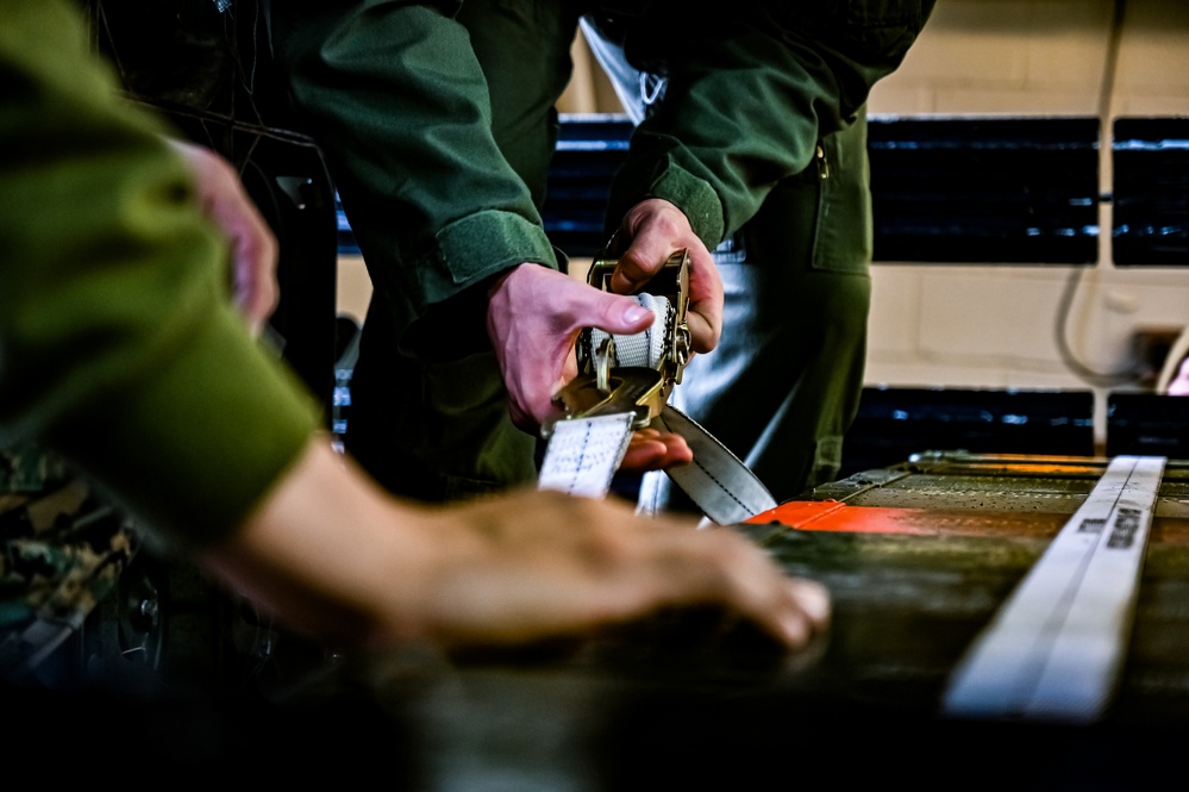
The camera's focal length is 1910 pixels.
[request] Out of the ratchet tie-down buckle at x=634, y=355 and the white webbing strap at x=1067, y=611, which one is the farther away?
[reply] It would be the ratchet tie-down buckle.
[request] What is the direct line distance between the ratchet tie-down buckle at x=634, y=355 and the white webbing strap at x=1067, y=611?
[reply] Just about 431 millimeters.
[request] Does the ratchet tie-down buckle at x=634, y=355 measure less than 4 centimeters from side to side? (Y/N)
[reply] N
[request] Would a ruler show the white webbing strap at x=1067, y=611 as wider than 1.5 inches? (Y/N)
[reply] Y
